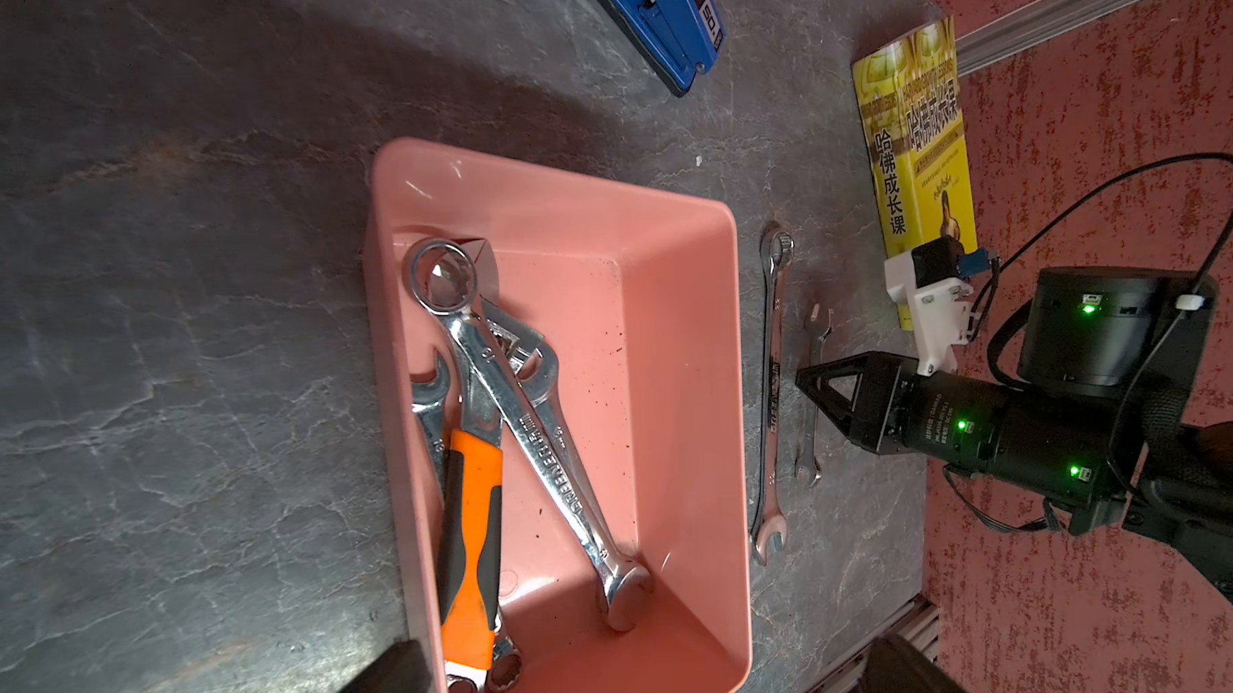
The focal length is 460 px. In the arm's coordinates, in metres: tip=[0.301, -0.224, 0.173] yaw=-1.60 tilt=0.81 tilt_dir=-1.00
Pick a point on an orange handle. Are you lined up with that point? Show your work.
Orange handle: at (471, 532)
Spot straight below the gripper: (427, 502)
Offset right in the picture: about 0.013 m
Offset up in the picture: about -0.012 m
Picture right, in the arm's axes = (cos(yaw), sin(yaw)) = (cos(-1.60), sin(-1.60)) = (-0.029, -1.000)
Picture up, in the arm's axes = (-sin(yaw), cos(yaw)) = (1.000, -0.029)
Move = offset right * picture right + offset up * picture up = 0.013 * (-0.029, -1.000) + (-0.012) * (1.000, -0.029) = (-0.012, -0.013) m
New position = tip + move = (0.301, -0.224) + (-0.012, -0.013) = (0.289, -0.237) m
Distance to move = sqrt((-0.012)^2 + (-0.013)^2) = 0.018 m
Lined up (within 0.02 m)? 0.018 < 0.02, so yes
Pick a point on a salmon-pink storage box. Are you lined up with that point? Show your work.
Salmon-pink storage box: at (635, 349)
Spot straight below the gripper: (427, 502)
Offset right in the picture: about 0.120 m
Offset up in the picture: about 0.070 m
Picture right, in the arm's axes = (cos(yaw), sin(yaw)) = (cos(-1.60), sin(-1.60)) = (-0.029, -1.000)
Picture up, in the arm's axes = (-sin(yaw), cos(yaw)) = (1.000, -0.029)
Move = offset right * picture right + offset up * picture up = 0.120 * (-0.029, -1.000) + 0.070 * (1.000, -0.029) = (0.067, -0.122) m
New position = tip + move = (0.301, -0.224) + (0.067, -0.122) = (0.368, -0.346) m
Distance to move = sqrt(0.067^2 + (-0.122)^2) = 0.139 m
Lined up (within 0.02 m)? 0.139 >= 0.02, so no
